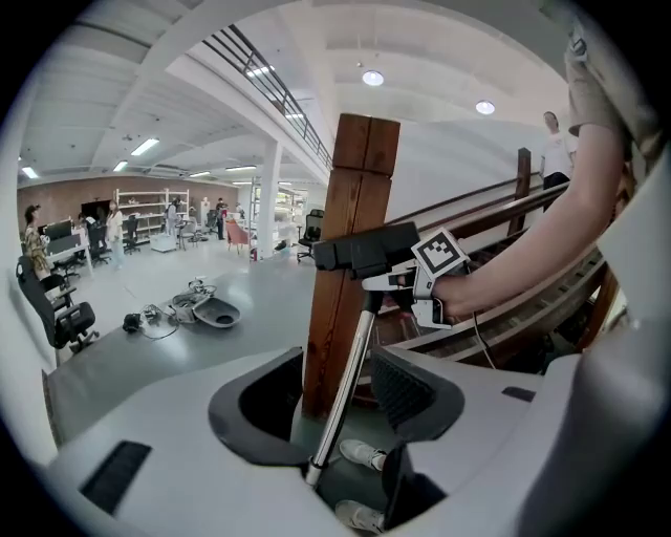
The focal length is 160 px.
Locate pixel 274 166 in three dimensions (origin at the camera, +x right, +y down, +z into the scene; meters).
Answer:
(-1.205, -2.064, 2.669)

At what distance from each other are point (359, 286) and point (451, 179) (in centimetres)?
188.9

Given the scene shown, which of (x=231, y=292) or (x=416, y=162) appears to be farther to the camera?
(x=231, y=292)

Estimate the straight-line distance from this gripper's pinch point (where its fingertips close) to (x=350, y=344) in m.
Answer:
0.438

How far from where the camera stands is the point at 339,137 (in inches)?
12.48

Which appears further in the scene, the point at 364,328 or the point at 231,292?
the point at 231,292

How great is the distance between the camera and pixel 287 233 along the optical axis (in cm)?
454.6

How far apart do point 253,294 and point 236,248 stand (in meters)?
2.977

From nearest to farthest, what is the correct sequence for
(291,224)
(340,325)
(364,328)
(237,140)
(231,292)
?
1. (364,328)
2. (340,325)
3. (231,292)
4. (237,140)
5. (291,224)

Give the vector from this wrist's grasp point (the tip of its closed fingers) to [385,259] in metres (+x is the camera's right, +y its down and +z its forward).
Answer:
(0.096, -0.078, 0.212)

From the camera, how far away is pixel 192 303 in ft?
4.361

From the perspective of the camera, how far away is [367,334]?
0.976 ft

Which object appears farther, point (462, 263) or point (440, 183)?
point (440, 183)

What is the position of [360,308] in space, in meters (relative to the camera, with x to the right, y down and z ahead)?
(0.072, 0.111, 0.456)

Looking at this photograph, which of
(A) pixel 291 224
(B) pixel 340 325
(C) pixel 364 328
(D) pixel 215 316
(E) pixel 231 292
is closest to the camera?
(C) pixel 364 328

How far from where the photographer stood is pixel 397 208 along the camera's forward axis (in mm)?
1659

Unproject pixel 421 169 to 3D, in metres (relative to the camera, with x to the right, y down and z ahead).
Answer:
(0.960, -1.135, 1.460)

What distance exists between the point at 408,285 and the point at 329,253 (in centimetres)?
19.1

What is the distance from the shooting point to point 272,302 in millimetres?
1875

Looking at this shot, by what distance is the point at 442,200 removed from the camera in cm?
149.6

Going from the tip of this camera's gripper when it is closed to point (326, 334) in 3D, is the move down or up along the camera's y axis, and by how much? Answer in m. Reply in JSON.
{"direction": "down", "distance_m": 0.154}

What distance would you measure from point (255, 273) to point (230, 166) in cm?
370.2

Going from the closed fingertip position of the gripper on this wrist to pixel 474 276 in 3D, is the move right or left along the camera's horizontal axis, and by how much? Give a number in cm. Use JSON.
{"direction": "right", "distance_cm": 23.8}

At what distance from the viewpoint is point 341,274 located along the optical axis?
1.418 feet

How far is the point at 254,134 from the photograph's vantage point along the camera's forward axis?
7.621ft

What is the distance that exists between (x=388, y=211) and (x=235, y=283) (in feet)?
7.876

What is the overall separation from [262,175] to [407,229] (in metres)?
3.429
